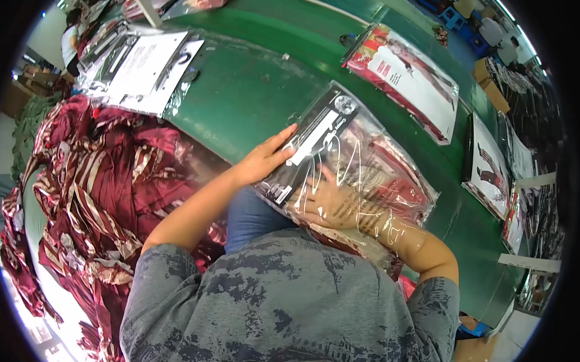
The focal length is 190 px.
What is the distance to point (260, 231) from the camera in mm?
496

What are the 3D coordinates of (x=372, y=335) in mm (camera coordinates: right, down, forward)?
(100, 179, 150)

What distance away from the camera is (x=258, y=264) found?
0.216 m

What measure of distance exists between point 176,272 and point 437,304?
1.282 feet

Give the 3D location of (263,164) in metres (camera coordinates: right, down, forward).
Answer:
(-0.048, -0.031, 0.349)

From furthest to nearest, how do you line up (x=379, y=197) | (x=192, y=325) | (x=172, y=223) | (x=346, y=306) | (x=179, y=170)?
(x=179, y=170)
(x=379, y=197)
(x=172, y=223)
(x=346, y=306)
(x=192, y=325)

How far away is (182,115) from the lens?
0.447 metres

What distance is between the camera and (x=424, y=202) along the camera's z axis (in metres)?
0.354

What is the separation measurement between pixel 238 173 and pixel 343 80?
1.281ft

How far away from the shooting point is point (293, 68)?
18.22 inches

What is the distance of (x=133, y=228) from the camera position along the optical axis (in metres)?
0.406

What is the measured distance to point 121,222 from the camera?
1.250 feet

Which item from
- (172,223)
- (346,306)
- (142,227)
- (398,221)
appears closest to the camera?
(346,306)

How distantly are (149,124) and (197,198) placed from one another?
0.605 m

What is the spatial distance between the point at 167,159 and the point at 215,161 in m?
0.188

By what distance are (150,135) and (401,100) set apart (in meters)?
0.801

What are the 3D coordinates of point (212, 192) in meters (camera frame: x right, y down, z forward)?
(-0.137, 0.021, 0.320)

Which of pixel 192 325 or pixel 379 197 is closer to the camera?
pixel 192 325

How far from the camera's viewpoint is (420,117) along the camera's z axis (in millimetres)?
437

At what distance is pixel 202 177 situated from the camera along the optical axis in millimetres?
601

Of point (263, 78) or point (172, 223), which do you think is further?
point (263, 78)

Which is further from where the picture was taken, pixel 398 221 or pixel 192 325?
pixel 398 221

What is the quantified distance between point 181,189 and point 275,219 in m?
0.308
